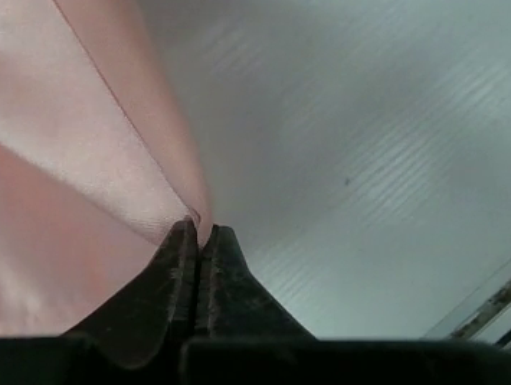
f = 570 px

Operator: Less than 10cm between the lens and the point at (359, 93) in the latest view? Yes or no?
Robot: no
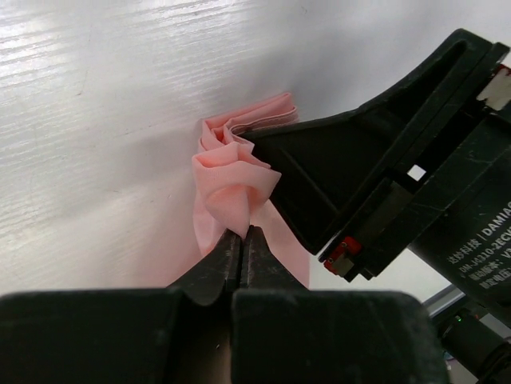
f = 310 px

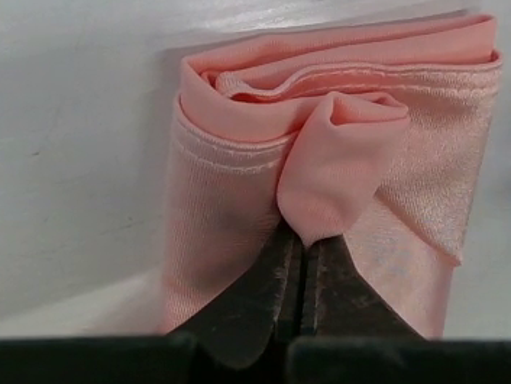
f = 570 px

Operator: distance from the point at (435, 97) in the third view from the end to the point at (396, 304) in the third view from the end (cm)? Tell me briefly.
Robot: I'd say 9.6cm.
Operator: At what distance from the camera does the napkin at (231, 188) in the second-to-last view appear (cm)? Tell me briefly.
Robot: Estimated at 13.5cm.
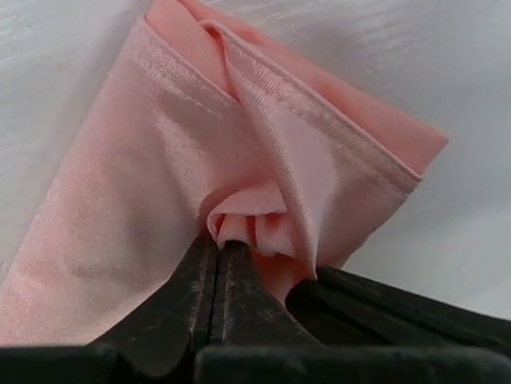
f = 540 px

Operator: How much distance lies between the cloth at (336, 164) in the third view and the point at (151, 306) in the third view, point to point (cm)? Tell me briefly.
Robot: approx 6.7cm
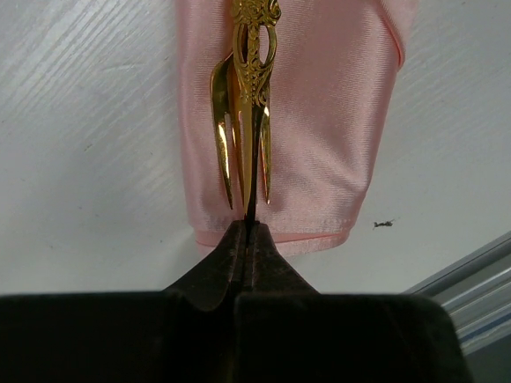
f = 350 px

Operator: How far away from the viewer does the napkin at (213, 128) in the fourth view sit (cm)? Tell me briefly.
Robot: I'd say 13.5cm.
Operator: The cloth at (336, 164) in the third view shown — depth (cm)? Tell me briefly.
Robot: 12.0cm or so.
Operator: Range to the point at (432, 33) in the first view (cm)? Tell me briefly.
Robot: Approximately 25.0cm.
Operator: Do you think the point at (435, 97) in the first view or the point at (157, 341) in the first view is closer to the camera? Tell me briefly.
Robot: Should be the point at (157, 341) in the first view.
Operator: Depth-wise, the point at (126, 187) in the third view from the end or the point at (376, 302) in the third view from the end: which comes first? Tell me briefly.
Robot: Pretty sure it's the point at (376, 302) in the third view from the end.
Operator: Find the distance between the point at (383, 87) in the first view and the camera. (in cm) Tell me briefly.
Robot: About 25.2cm from the camera.
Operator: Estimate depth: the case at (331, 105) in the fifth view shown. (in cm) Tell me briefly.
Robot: Looks like 14.9cm.
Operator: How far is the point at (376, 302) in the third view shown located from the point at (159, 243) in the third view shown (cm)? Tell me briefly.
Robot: Close to 7.0cm.
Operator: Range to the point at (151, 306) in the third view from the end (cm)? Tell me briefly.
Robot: About 15.6cm from the camera.
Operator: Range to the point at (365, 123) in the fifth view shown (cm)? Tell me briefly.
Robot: I'd estimate 15.2cm.
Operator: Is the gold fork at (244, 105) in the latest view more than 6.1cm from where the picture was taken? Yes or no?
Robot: yes
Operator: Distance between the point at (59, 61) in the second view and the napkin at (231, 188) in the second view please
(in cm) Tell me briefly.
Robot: Roughly 9.6cm in a straight line.
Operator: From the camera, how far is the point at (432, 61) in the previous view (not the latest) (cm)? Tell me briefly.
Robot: Estimated at 15.4cm.
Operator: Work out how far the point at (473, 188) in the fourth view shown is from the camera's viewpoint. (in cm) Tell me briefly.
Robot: The depth is 18.6cm.
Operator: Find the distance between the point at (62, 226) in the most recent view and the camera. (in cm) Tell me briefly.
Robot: Looks like 17.5cm.
